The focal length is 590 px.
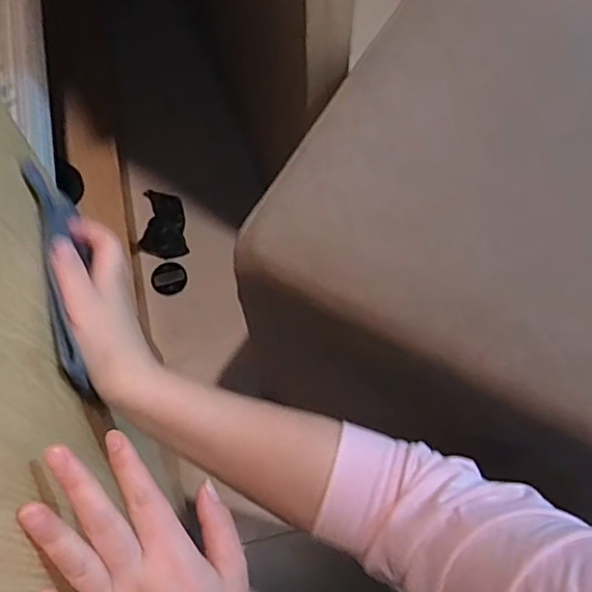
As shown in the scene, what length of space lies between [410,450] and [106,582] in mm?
221

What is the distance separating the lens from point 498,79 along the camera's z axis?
1.869ft

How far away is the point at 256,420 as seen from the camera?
0.411 m

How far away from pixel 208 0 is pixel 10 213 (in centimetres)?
90.4

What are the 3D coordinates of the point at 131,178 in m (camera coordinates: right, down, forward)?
(-0.298, -0.212, 1.077)

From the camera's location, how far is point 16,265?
36.3 centimetres

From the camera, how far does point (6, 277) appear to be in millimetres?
342

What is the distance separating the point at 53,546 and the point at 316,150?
1.253ft

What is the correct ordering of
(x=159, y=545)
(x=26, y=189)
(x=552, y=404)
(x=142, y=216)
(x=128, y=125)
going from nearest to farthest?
(x=159, y=545) → (x=26, y=189) → (x=552, y=404) → (x=142, y=216) → (x=128, y=125)

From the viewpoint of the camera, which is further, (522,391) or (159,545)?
(522,391)

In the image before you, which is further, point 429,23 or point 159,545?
point 429,23

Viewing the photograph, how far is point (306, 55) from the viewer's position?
0.587m

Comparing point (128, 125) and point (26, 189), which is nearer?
point (26, 189)

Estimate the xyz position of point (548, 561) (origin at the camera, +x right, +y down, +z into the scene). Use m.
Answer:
(0.137, 0.144, 0.319)

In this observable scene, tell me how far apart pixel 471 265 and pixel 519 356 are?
0.264 ft

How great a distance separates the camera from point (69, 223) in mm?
452

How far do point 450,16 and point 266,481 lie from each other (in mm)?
454

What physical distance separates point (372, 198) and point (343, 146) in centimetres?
5.9

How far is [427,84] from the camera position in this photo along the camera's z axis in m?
0.570

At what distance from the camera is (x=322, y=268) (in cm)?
49.7

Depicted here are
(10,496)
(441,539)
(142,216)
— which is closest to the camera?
(10,496)

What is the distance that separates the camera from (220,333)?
3.098 ft

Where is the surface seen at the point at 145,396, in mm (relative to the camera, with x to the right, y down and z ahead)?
(-106, 71, 411)
